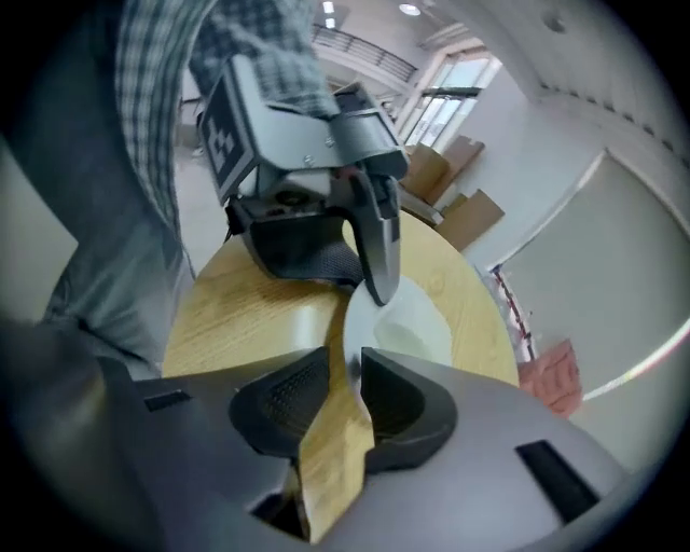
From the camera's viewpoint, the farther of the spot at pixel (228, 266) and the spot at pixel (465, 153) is the spot at pixel (465, 153).
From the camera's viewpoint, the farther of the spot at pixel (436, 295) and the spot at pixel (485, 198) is the spot at pixel (485, 198).
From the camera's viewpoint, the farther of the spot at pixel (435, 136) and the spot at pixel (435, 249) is the spot at pixel (435, 136).
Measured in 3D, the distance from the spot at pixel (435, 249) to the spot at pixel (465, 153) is 2558 mm.
